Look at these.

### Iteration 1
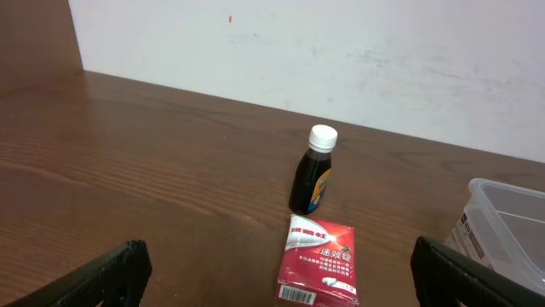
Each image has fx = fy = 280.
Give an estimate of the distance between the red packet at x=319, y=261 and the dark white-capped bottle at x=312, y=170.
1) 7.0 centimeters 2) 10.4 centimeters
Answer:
2)
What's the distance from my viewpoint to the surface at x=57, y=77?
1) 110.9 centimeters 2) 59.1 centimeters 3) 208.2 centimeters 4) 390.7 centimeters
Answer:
2)
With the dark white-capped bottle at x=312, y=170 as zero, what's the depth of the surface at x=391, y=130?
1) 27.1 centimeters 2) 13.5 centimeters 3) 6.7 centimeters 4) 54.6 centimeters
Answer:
1)

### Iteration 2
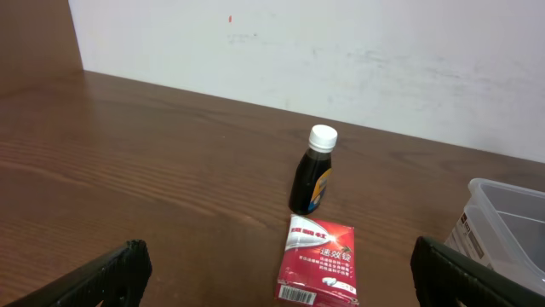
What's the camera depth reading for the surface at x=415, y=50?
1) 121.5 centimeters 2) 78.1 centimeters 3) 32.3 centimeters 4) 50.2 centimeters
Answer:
4)
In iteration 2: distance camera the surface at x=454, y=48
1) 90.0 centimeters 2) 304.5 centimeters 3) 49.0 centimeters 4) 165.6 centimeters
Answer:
3)
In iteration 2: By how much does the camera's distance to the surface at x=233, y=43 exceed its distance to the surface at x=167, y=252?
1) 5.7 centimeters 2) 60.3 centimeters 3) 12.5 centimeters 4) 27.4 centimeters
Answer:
4)
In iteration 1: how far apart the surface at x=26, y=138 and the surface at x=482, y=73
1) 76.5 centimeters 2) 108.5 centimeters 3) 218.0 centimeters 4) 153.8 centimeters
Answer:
1)
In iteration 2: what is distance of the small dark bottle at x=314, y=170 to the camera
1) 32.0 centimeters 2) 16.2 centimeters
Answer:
1)
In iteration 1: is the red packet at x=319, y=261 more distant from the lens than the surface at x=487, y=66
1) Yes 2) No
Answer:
2)
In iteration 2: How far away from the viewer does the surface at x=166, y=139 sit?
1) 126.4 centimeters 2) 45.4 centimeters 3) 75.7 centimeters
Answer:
2)
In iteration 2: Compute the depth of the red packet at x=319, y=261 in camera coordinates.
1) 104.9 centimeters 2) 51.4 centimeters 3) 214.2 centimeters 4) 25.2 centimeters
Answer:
4)
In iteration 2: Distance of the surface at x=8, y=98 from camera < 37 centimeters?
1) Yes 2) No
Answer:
2)
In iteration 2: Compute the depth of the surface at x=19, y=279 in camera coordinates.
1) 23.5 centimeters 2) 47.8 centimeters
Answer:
1)
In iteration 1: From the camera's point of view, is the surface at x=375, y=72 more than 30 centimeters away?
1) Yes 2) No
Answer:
1)
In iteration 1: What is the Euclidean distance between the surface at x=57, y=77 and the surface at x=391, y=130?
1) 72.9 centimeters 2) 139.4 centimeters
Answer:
1)
